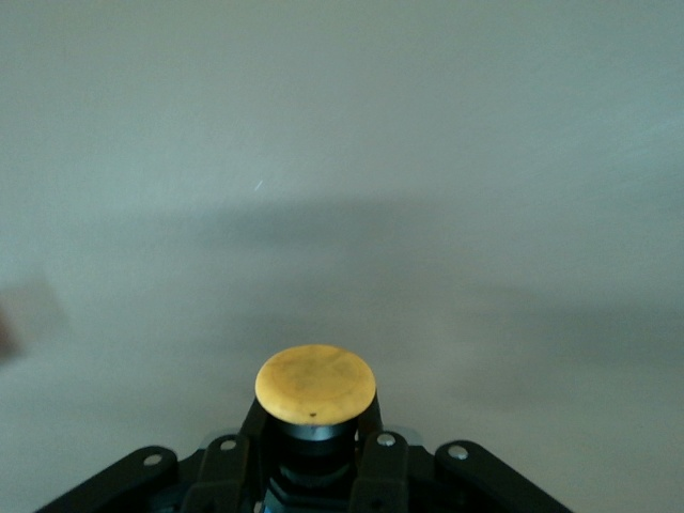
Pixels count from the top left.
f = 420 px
Does a 2 centimetres opening suffice to grasp the button across its width? no
